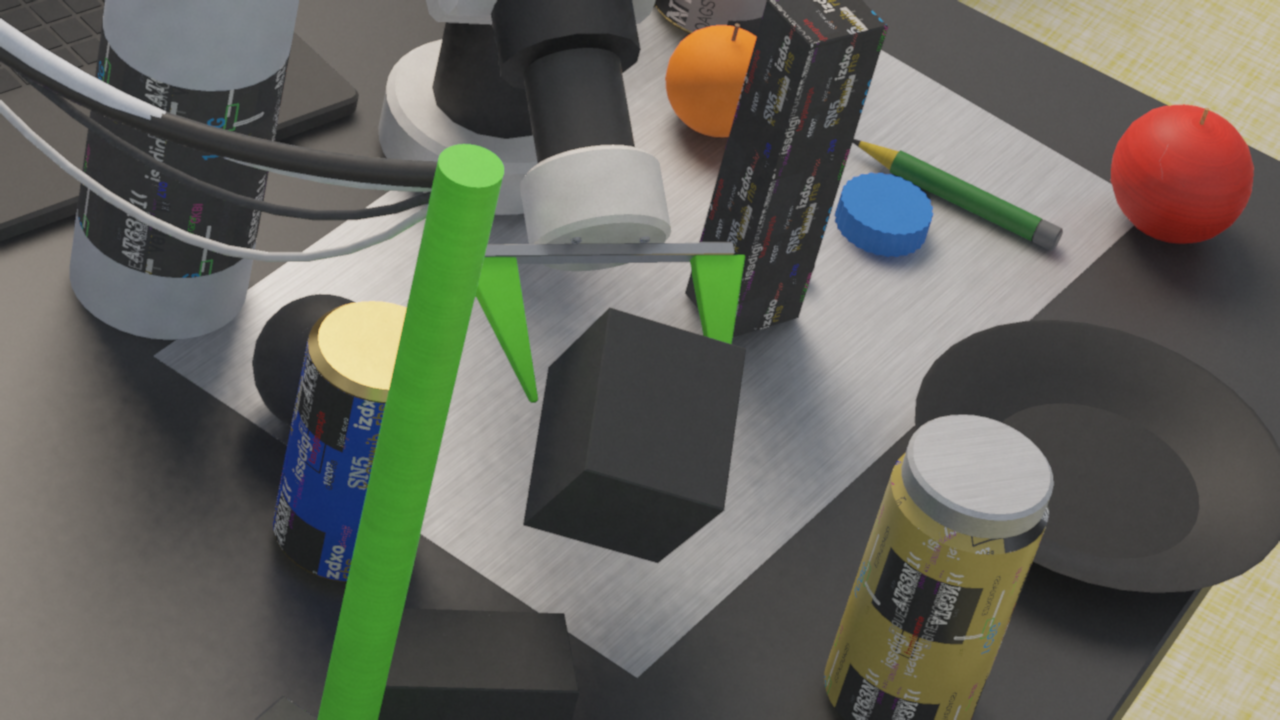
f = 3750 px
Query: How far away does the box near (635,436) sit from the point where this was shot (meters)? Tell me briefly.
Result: 1.64 metres or so.
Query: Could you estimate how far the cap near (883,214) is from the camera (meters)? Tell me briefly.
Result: Roughly 1.98 metres.
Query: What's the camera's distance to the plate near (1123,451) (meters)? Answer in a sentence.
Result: It's 1.90 metres away.
